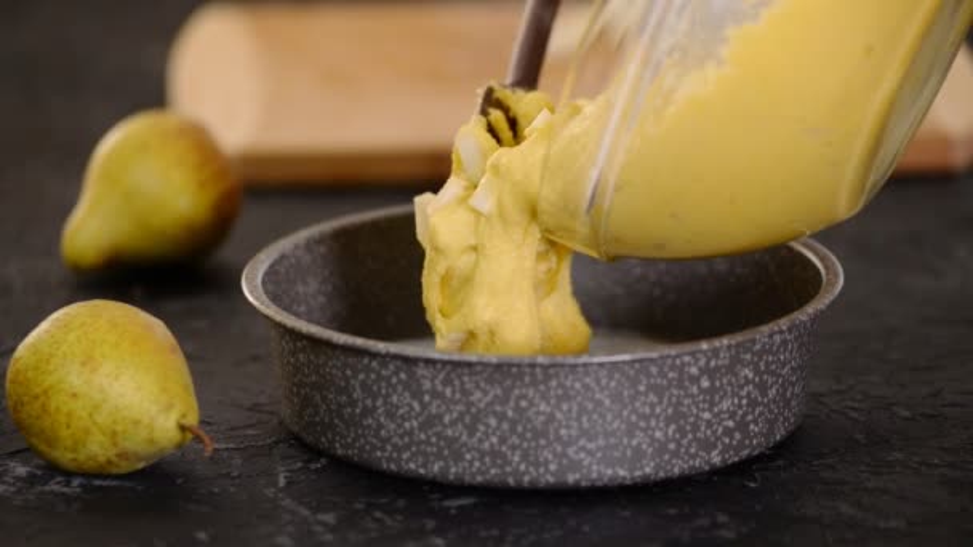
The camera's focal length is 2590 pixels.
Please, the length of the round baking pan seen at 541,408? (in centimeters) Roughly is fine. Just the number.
20
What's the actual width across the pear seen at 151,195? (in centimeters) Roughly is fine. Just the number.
8
